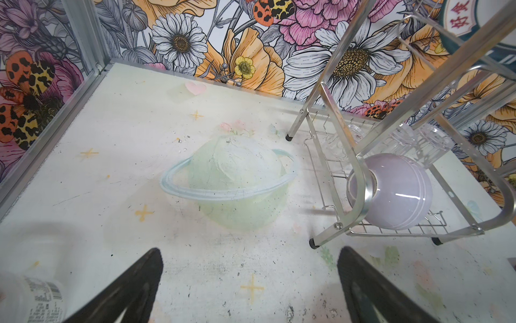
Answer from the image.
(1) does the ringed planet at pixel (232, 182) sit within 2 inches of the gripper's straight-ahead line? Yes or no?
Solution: No
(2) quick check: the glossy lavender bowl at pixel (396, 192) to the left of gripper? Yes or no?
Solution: No
